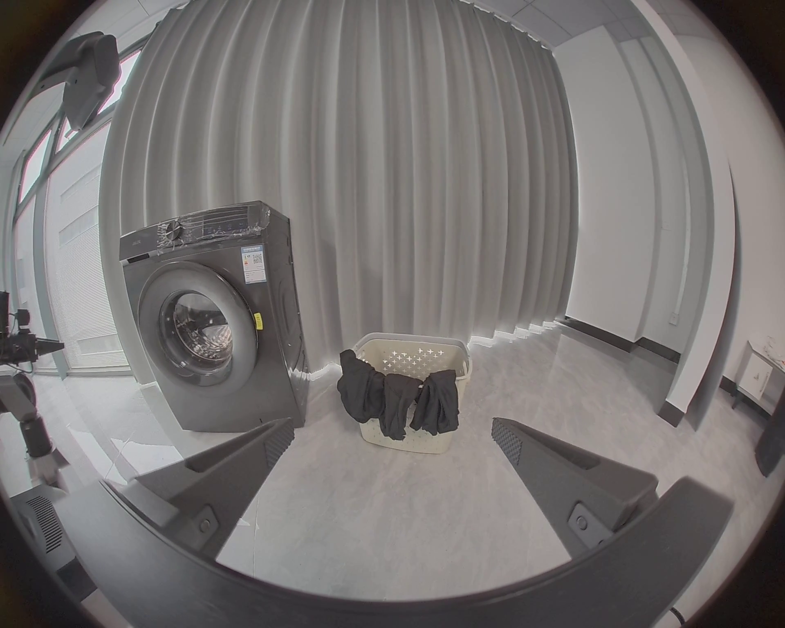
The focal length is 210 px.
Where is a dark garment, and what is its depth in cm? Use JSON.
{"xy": [437, 404], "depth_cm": 50.8}
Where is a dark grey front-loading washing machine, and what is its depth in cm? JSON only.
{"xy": [211, 286], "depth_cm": 49.9}
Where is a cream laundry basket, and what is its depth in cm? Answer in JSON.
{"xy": [415, 356], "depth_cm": 81.1}
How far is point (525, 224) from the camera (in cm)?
126.1
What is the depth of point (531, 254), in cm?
137.3
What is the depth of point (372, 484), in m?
0.556
